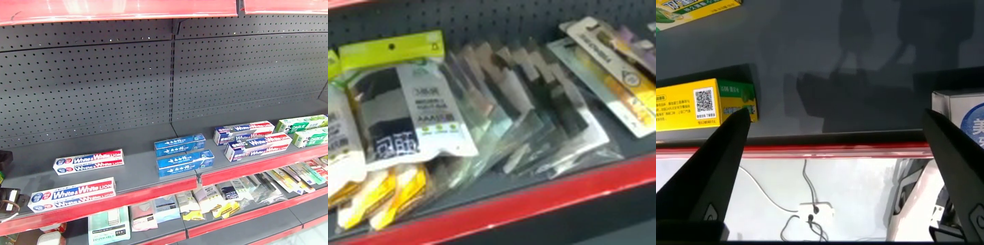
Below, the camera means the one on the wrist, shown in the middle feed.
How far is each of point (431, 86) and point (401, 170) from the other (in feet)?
0.434

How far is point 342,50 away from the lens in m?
0.807

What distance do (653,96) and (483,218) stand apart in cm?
33.2

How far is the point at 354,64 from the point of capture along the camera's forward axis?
2.614 ft

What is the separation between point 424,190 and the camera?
2.358 feet

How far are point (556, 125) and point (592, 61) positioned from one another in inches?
7.86

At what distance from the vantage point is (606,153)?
2.633 feet

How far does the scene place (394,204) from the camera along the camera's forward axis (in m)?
0.709

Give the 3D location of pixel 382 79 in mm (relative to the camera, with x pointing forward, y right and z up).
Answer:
(764, -153, 58)

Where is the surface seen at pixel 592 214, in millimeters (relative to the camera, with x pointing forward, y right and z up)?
(1182, 201, -190)

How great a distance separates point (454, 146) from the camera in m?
0.708

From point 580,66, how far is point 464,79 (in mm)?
211

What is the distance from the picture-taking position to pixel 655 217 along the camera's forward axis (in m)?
1.205

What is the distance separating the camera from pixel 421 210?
2.400 feet

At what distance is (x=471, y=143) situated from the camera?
2.361 feet

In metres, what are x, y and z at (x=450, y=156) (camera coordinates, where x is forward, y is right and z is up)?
(0.737, -0.058, -0.046)
